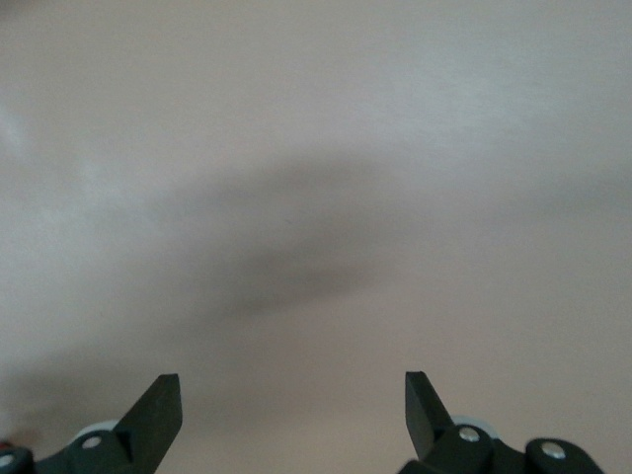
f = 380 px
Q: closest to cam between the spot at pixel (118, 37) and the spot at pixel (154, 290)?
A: The spot at pixel (118, 37).
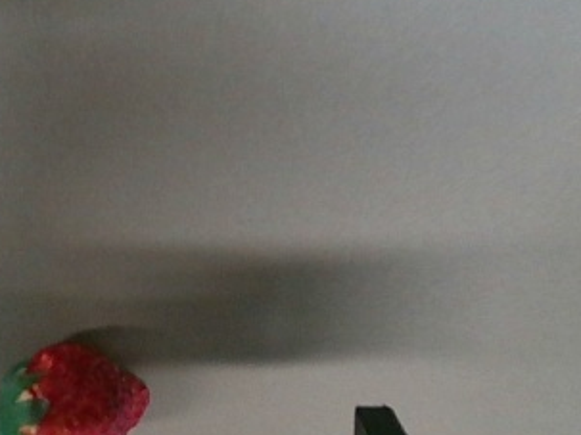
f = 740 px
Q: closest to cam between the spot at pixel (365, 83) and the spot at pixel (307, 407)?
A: The spot at pixel (365, 83).
